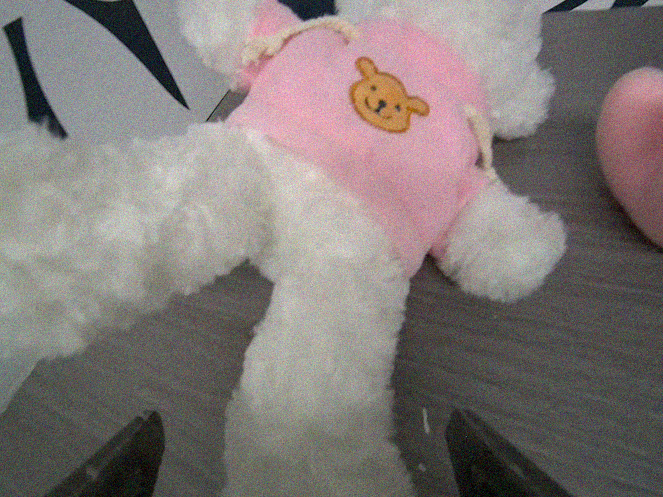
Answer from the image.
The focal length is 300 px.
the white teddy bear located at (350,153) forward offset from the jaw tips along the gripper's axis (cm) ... 6.4
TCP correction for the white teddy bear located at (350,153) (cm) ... right 2.0 / up 6.8
